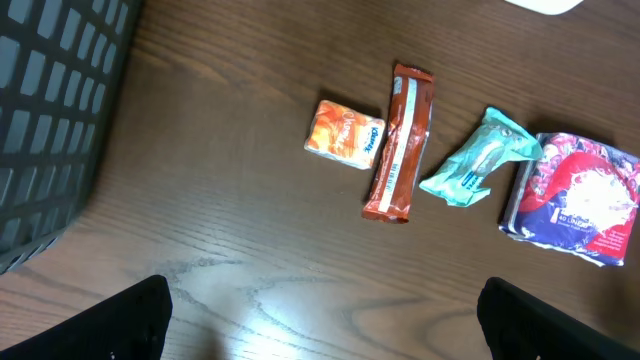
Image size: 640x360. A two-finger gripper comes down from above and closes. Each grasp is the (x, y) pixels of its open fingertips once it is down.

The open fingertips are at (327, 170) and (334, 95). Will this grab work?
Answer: Yes

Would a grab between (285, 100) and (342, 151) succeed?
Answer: No

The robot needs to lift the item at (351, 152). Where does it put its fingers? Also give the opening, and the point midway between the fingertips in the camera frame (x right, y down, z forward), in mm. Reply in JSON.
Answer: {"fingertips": [[331, 169], [353, 104]], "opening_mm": 76, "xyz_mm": [21, -48, 357]}

